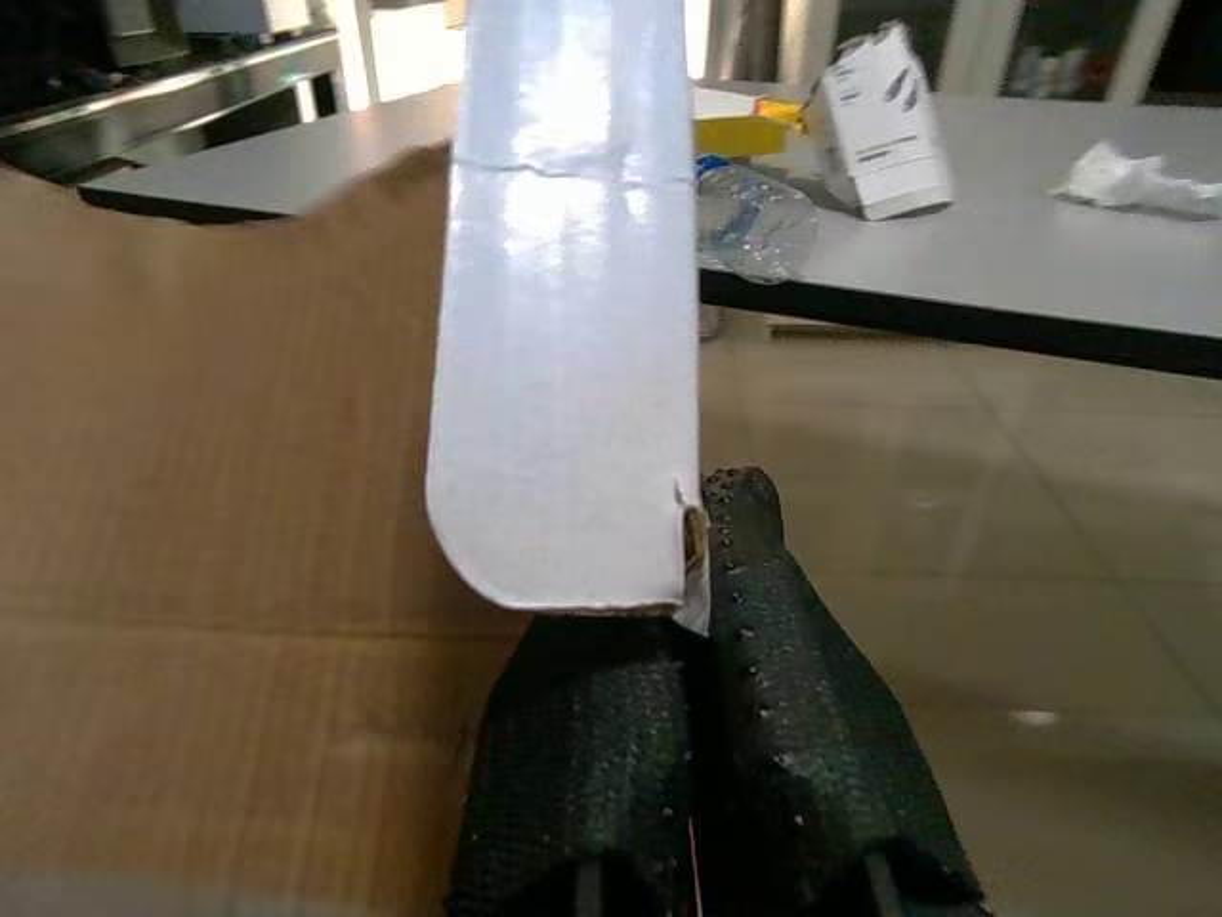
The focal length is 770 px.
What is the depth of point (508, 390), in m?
0.066
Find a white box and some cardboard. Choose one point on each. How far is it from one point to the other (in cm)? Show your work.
White box: pixel (881, 138), depth ≈ 46.3 cm
Cardboard: pixel (252, 663), depth ≈ 12.7 cm
Gap across the image ≈ 31.4 cm
Depth gap = 46.3 - 12.7 = 33.6 cm
Distance = sqrt(gap across the image^2 + depth gap^2) = sqrt(31.4^2 + 33.6^2) = 46.0 cm
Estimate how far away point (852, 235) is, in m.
0.449
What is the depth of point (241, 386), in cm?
16.5
